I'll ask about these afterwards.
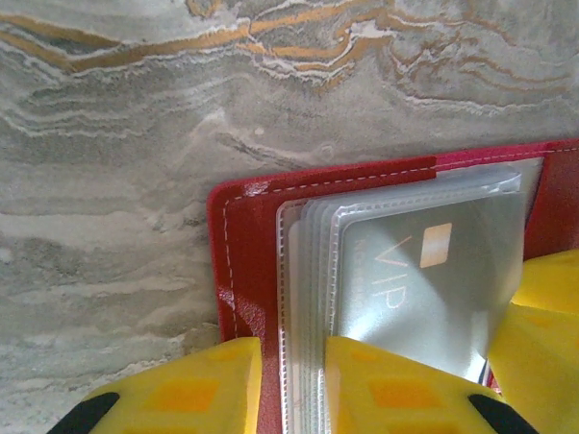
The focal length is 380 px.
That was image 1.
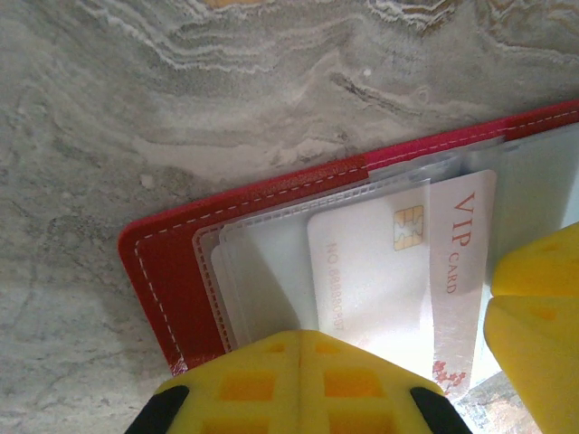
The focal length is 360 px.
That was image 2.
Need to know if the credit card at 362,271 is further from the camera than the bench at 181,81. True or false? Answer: true
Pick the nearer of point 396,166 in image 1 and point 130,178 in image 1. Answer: point 130,178 in image 1
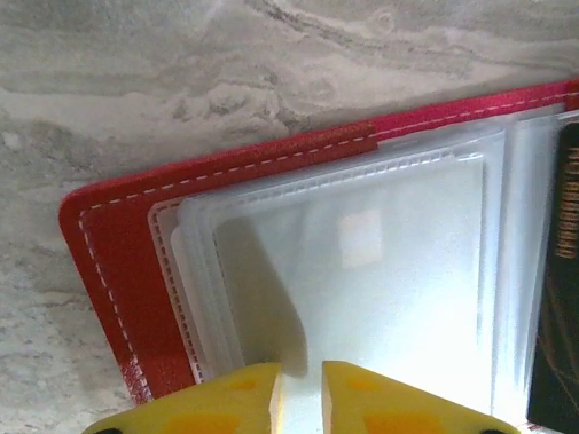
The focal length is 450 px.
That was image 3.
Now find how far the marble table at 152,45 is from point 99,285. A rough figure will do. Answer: ~4 cm
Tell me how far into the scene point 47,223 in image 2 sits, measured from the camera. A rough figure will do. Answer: ~7 cm
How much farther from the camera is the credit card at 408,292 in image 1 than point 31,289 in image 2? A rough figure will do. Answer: 2 cm
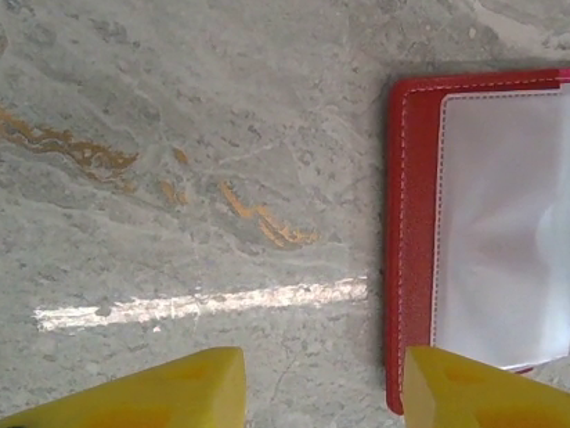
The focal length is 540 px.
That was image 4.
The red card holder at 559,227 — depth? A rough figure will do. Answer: ~17 cm
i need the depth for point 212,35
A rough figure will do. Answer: ~13 cm
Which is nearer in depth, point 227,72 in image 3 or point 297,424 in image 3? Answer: point 227,72 in image 3
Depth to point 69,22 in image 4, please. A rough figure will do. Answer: ~12 cm
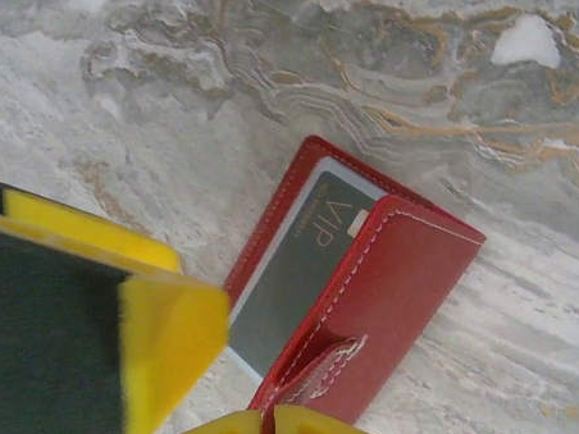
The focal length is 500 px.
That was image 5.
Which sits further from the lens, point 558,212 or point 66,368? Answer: point 558,212
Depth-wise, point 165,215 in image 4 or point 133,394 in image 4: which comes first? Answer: point 133,394 in image 4
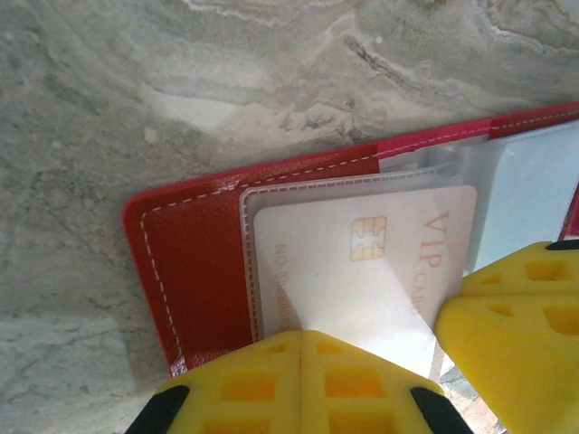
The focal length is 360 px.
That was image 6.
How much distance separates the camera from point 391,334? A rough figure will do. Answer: ~10 cm
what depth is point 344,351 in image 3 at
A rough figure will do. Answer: ~10 cm
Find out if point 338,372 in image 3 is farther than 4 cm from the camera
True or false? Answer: true
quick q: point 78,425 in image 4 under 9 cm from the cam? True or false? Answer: true
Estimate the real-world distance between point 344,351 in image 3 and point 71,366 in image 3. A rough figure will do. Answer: ~6 cm
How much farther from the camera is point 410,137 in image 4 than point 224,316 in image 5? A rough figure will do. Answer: 3 cm
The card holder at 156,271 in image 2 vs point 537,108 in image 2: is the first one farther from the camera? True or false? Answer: false
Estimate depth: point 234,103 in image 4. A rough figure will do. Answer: ~14 cm
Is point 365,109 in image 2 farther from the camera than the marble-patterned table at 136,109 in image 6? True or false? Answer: true
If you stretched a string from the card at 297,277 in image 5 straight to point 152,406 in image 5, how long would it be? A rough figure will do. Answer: ~11 cm
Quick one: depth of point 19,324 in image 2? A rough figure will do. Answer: ~7 cm
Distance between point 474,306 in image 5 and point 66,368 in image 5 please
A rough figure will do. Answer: ~15 cm
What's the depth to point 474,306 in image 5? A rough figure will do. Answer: ~19 cm
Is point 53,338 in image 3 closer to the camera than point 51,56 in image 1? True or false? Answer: false
